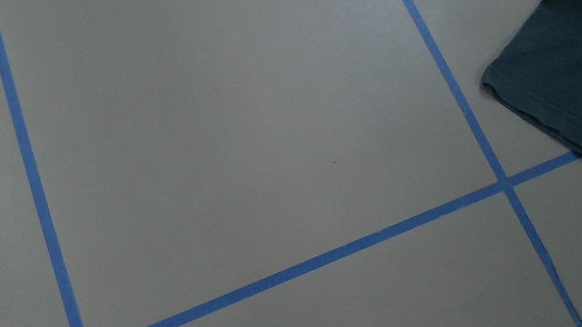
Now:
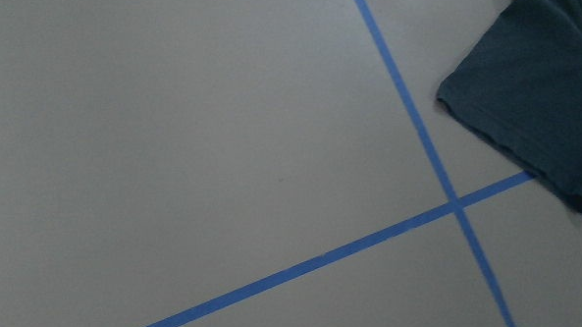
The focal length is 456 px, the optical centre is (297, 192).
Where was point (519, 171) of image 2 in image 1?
[567, 151]
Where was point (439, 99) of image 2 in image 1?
[484, 84]
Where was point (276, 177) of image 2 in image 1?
[331, 159]
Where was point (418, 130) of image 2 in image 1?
[466, 113]
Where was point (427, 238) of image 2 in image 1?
[479, 215]
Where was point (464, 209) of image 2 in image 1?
[514, 188]
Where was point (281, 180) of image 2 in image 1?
[336, 162]
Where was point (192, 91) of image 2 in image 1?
[251, 82]
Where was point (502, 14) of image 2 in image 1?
[542, 1]
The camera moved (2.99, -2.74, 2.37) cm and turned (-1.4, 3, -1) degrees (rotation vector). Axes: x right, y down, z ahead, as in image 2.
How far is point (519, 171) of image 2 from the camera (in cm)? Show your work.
In image 1: (567, 151)
Lens distortion: small
With the camera's turn undone = (567, 151) rotated by (1.4, -3, 1) degrees = (537, 145)
Parallax in y = 145 − 171 = -26 px
Pixels from centre = 145 − 192 = -47 px
Depth = (focal length × move down − pixels from centre × move ahead) / parallax = (456 × (-2.74) − (-47) × 2.37) / (-26) = (-1249.44 − (-111.39)) / (-26) = -1138.05 / (-26) = 43.8 cm
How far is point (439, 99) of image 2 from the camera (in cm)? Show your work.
In image 1: (484, 84)
Lens distortion: small
With the camera's turn undone = (484, 84) rotated by (1.4, -3, 1) degrees = (460, 77)
Parallax in y = 77 − 99 = -22 px
Pixels from centre = 77 − 192 = -115 px
Depth = (focal length × move down − pixels from centre × move ahead) / parallax = (456 × (-2.74) − (-115) × 2.37) / (-22) = (-1249.44 − (-272.55)) / (-22) = -976.89 / (-22) = 44.4 cm
